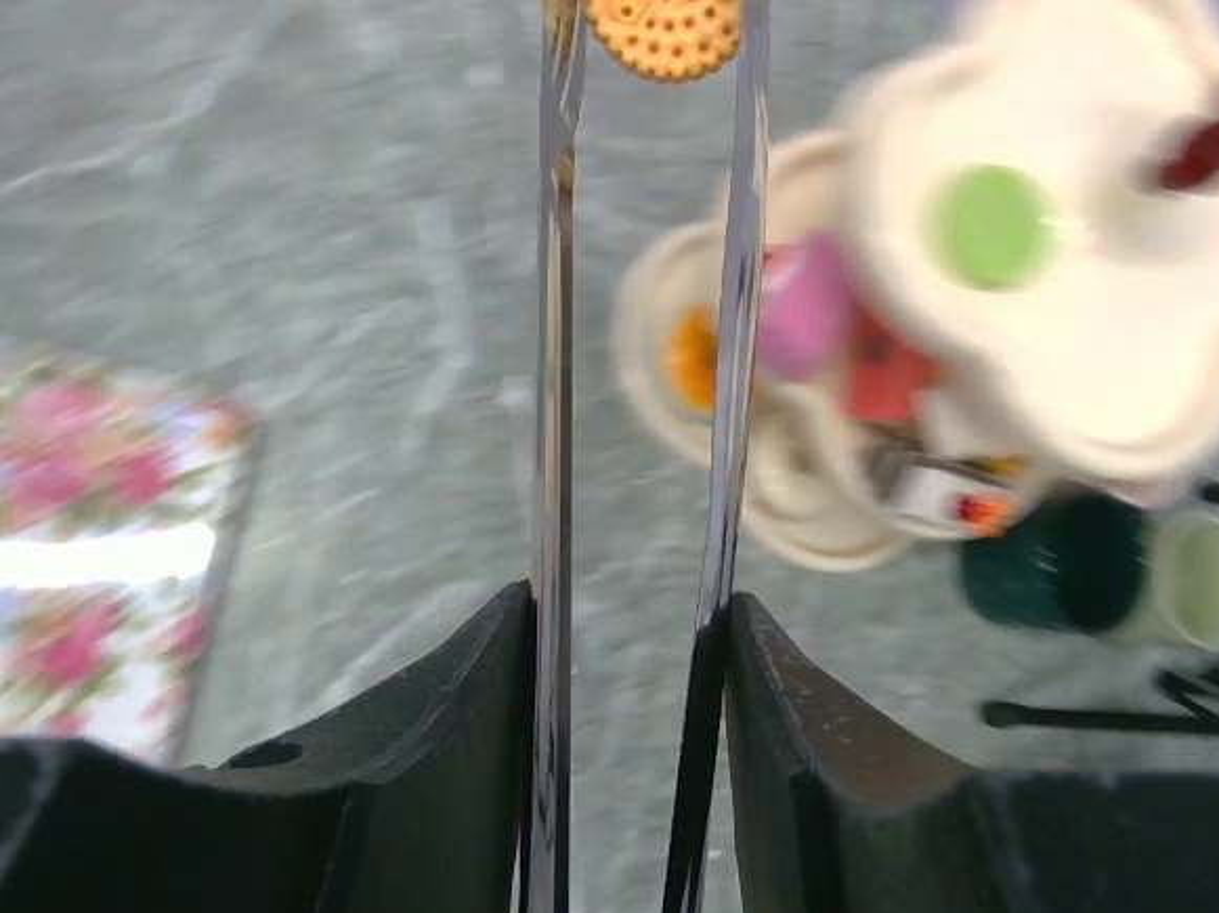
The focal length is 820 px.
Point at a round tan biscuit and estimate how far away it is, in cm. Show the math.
Location: (664, 32)
Endpoints: (601, 41), (737, 41)
Size in the image = 737 - 601 = 136 px
Actual size ~ 2.7 cm
Distance = focal length * actual size / size in the image = 820 * 2.7 / 136 = 16.3 cm
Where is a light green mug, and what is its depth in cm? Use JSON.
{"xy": [1199, 582], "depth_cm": 55.8}
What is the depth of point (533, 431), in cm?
47.9
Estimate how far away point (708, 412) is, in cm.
48.2
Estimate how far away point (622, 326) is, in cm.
49.0
